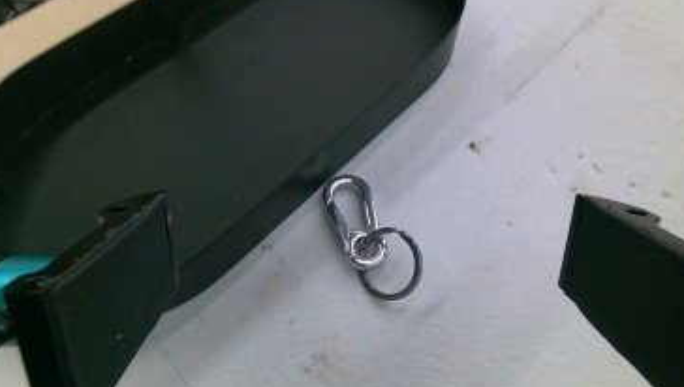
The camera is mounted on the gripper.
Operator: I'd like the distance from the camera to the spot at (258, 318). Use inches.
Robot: ~6.8in.
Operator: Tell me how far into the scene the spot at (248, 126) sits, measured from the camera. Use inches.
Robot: ~8.6in.
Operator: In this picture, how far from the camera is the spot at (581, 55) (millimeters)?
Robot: ~239mm.
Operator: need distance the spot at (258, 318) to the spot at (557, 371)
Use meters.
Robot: ~0.120m.
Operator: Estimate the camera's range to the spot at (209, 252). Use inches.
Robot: ~6.3in.
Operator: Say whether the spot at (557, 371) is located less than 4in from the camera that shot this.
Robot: Nope.
